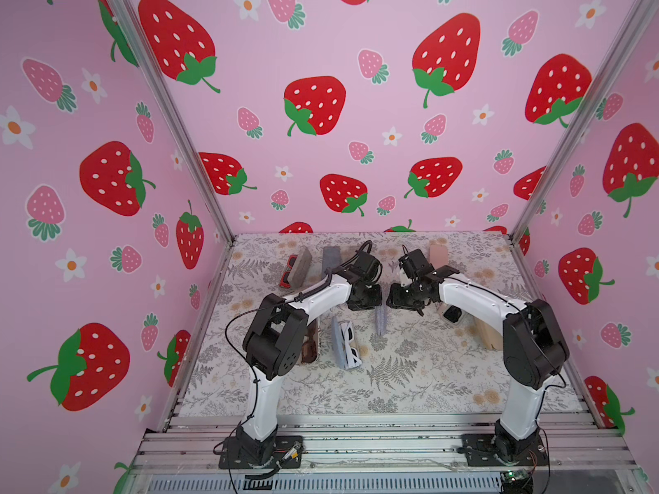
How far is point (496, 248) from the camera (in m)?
1.210
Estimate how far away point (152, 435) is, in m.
0.797
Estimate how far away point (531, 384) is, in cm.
50.4
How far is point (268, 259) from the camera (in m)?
1.158
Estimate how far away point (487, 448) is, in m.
0.751
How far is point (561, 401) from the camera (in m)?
0.832
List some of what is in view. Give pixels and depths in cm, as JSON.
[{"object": "aluminium rail frame", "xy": [340, 454], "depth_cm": 76.5}, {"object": "grey case with red glasses", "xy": [298, 268], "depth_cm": 104.4}]
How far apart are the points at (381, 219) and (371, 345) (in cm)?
51.7
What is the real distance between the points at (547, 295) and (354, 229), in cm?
76.4
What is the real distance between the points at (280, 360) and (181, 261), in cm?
63.3
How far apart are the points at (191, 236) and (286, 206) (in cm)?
35.0
